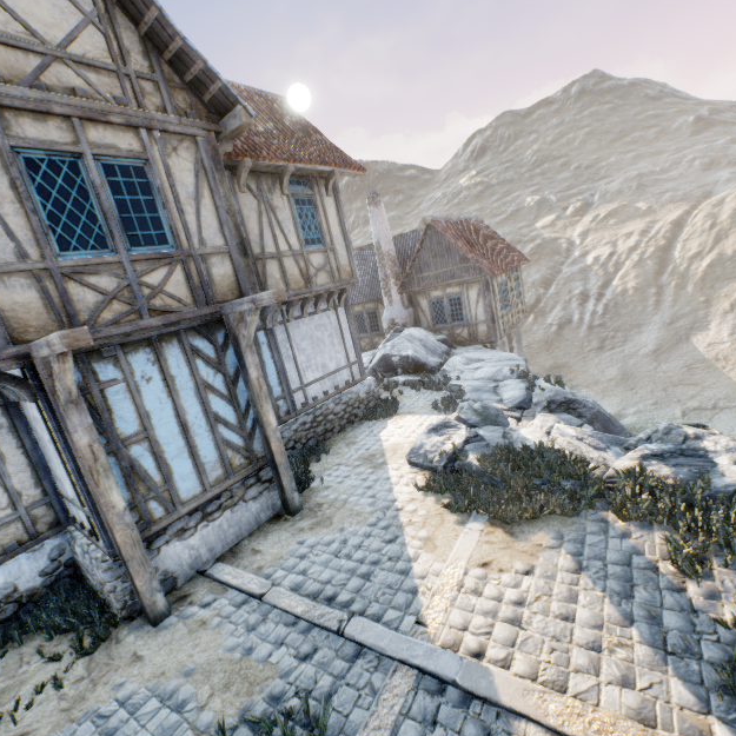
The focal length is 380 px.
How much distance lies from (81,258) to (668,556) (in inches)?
326

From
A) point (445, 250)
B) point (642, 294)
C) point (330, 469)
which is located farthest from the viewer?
point (642, 294)

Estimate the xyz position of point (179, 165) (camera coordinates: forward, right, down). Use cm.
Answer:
(609, -305, -328)

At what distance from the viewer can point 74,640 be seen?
5.04 meters

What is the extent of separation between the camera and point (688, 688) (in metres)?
3.21

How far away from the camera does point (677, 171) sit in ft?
192

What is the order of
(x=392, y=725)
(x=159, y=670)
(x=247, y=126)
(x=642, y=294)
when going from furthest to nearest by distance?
(x=642, y=294), (x=247, y=126), (x=159, y=670), (x=392, y=725)

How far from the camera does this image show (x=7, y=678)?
194 inches

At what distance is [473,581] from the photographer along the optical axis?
477 centimetres

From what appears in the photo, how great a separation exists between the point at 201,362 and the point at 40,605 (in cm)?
454

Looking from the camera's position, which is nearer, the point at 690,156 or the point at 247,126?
the point at 247,126

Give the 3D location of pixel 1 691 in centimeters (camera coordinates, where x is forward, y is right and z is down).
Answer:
(474, -468, 414)

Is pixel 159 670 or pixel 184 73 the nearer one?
pixel 159 670

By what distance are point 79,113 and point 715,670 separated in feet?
30.4

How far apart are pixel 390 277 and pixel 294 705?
55.2 feet

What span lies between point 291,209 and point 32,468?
7407 millimetres

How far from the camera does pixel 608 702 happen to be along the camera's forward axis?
10.6 ft

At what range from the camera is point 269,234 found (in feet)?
28.8

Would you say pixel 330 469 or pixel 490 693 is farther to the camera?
pixel 330 469

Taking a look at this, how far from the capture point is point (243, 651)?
4.52 meters

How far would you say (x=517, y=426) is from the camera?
326 inches

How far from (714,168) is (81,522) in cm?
7896

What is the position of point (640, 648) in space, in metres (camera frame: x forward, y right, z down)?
(3.59, 2.59, 2.67)
